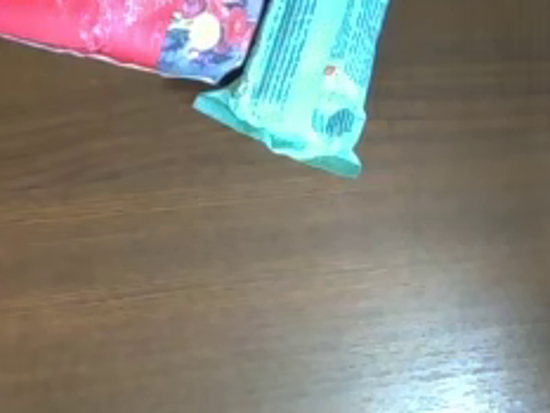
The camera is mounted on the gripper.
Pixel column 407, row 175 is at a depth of 43 cm.
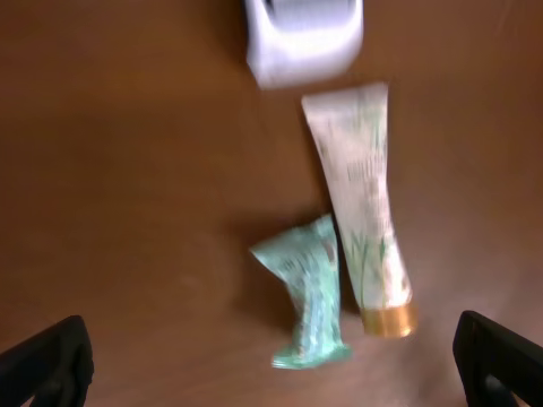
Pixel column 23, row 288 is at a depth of 28 cm.
